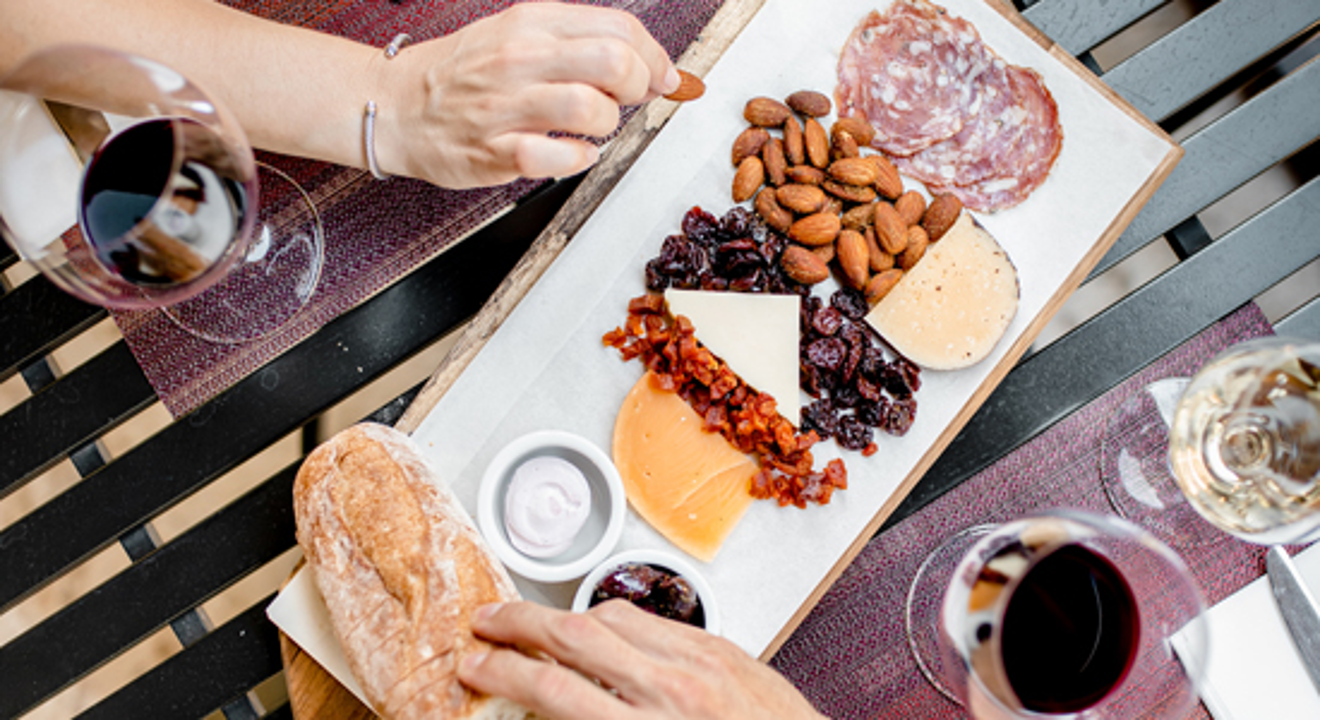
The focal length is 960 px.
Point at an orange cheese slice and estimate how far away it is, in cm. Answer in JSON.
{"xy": [680, 471], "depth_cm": 47.0}
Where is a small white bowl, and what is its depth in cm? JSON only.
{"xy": [594, 526], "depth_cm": 46.6}
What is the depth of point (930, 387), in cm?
48.5
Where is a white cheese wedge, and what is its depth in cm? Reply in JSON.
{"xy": [951, 301], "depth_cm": 47.9}
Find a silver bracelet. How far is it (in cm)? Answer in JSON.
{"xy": [373, 114], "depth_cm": 41.8}
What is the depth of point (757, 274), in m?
0.478
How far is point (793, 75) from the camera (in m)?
0.496
